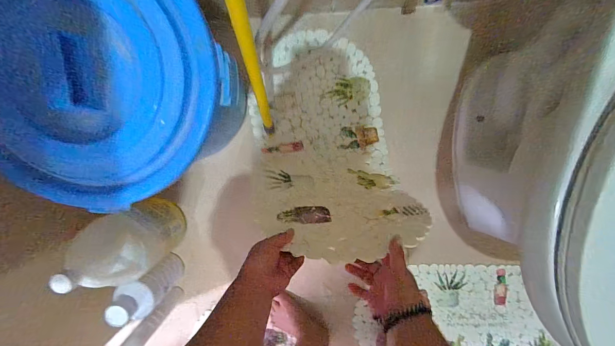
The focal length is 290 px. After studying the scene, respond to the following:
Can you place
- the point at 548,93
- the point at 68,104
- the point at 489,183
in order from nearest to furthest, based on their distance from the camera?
1. the point at 68,104
2. the point at 548,93
3. the point at 489,183

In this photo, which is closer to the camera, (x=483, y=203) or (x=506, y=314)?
(x=483, y=203)

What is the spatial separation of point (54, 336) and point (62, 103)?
465 millimetres

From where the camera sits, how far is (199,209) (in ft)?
2.555

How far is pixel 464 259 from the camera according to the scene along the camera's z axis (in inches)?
30.52

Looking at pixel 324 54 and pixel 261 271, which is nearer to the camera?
pixel 261 271

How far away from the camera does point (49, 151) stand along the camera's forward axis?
38.1cm

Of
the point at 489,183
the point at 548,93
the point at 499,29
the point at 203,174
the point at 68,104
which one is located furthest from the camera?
the point at 203,174

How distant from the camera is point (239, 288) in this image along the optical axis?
0.385 metres

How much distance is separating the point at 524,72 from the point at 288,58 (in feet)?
1.662

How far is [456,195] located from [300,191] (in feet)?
1.409

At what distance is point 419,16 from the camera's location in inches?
27.06

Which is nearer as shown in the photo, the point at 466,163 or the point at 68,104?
the point at 68,104

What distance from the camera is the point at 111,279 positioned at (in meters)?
0.583

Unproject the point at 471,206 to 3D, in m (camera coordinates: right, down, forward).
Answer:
(0.408, 0.084, 0.725)

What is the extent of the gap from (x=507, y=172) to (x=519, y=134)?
0.285 feet

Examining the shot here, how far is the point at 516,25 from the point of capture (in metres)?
0.584

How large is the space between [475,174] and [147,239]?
2.535 ft

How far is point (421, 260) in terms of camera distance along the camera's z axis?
2.565 feet

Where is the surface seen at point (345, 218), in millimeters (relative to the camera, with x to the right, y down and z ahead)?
(66, 79, 506)

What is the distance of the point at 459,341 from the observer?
31.92 inches

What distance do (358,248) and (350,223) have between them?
0.218 ft

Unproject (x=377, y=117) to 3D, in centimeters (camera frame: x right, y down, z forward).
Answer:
(17.5, -14.0, 72.7)
